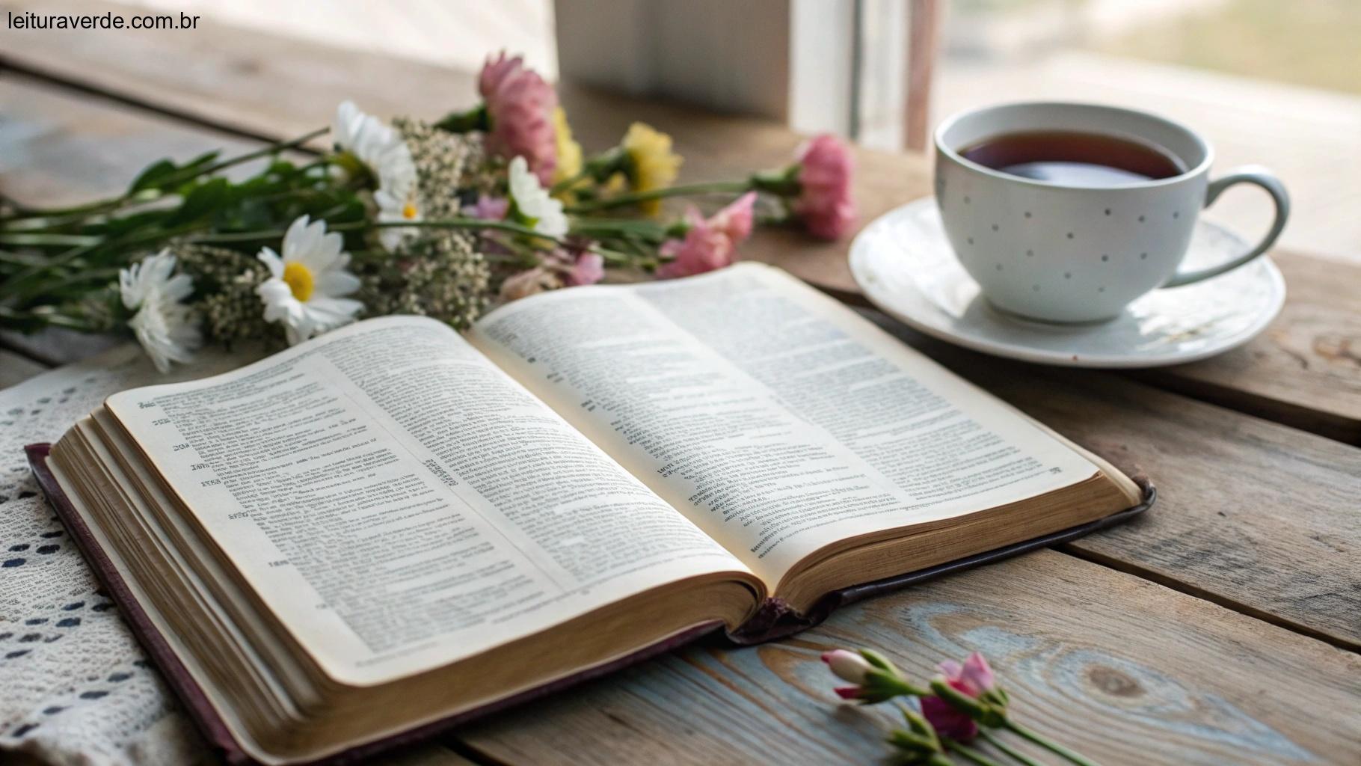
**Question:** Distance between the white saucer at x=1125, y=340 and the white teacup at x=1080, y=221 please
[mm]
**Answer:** 51 millimetres.

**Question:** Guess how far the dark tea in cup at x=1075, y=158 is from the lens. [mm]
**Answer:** 670 millimetres.

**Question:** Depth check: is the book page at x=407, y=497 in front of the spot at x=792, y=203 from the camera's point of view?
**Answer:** Yes.

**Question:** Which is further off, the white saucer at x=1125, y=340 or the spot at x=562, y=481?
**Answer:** The white saucer at x=1125, y=340.

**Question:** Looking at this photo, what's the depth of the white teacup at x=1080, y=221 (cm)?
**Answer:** 62.3 centimetres.

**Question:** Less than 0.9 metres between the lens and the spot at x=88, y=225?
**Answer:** Yes.

